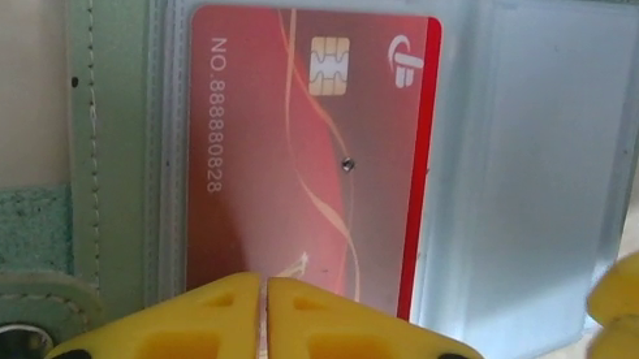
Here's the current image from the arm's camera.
Query: Keeping the red credit card at 296,174 where it is, which way must the flat empty sleeves at 556,174 be moved to reach it, right or left?
Result: Left
Query: Which way do we move the card holder at 113,31 to line it up with the gripper, right or left in the photo?
Result: Right
Query: Moving the red credit card at 296,174 toward the card holder at 113,31: up or down, as seen in the picture?
Result: Up
Query: In camera depth, does carrying the card holder at 113,31 to the flat empty sleeves at 556,174 take it farther from the lens or closer to the lens?
Result: Farther
